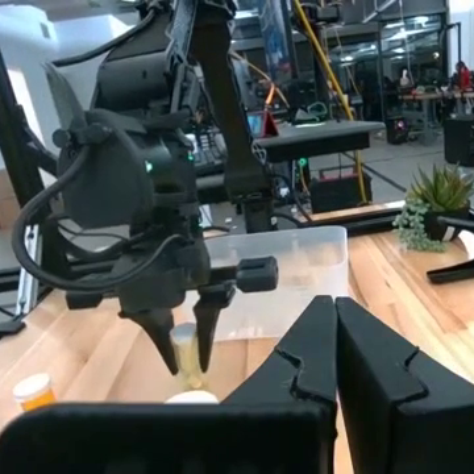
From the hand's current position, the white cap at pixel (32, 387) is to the left.
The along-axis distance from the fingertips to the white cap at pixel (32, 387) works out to 6.9 in.
